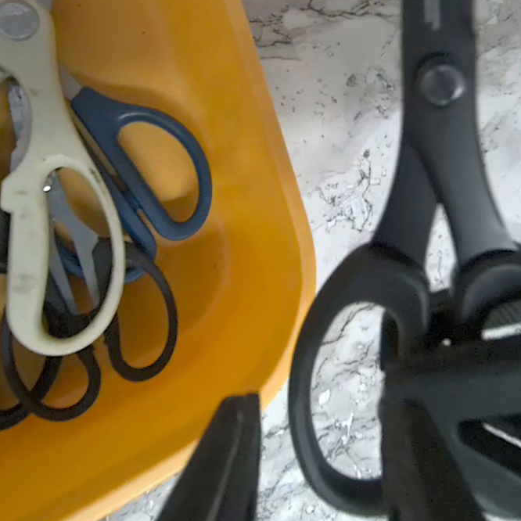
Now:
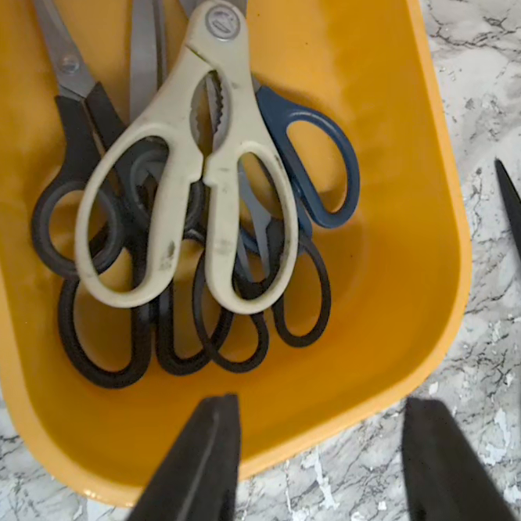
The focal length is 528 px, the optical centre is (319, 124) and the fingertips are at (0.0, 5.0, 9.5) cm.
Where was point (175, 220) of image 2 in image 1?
out of view
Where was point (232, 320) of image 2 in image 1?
[59, 360]
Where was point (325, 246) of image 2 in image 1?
[174, 261]
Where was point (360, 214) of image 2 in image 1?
[215, 220]
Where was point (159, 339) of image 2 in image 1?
out of view
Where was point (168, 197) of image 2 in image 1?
out of view
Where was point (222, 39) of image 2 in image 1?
[15, 39]
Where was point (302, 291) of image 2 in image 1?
[142, 317]
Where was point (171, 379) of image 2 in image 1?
out of view
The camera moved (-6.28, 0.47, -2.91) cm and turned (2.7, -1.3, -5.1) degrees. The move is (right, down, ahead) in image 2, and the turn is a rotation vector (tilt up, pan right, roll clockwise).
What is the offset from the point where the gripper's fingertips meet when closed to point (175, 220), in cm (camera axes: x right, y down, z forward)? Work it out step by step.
In image 1: out of view, so can't triangulate
Estimated depth ≈ 19.9 cm
Right of the camera ≈ -5.4 cm
Down from the camera ≈ 3.4 cm
From the fingertips = (right, down, depth) − fingertips = (-5.4, 3.4, 19.9) − (0.0, 5.0, 9.5) = (-5.4, -1.6, 10.4) cm
Between the fingers? no
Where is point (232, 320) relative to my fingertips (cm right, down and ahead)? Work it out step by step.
In image 1: (59, 360)
Lens distortion: small
With the camera's turn undone = (59, 360) rotated by (-2.7, 1.3, 5.1) degrees = (47, 364)
Parallax in x = 47 − 232 = -185 px
Pixels from centre = 47 − 319 = -272 px
Depth = (focal length × move right − pixels from centre × move ahead) ÷ parallax = (528 × (-6.28) − (-272) × (-2.91)) ÷ (-185) = (-3315.84 − 791.52) ÷ (-185) = -4107.36 ÷ (-185) = 22.2 cm
Right of the camera ≈ -3.7 cm
Down from the camera ≈ 7.7 cm
From the fingertips = (right, down, depth) − fingertips = (-3.7, 7.7, 22.2) − (0.0, 5.0, 9.5) = (-3.7, 2.7, 12.7) cm
Between the fingers? no
